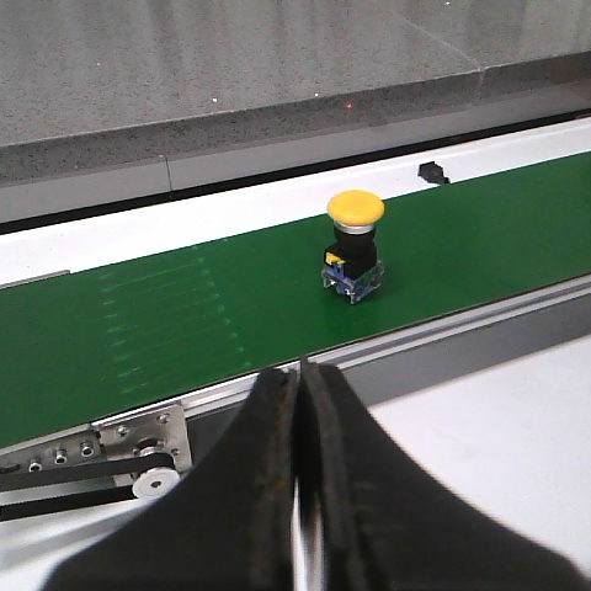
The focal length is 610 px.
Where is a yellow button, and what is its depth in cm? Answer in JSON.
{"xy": [352, 208], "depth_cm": 39.7}
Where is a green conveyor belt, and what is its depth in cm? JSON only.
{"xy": [74, 350], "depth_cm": 40.3}
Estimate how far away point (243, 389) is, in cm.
38.8
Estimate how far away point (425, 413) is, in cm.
44.4
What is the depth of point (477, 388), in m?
0.46
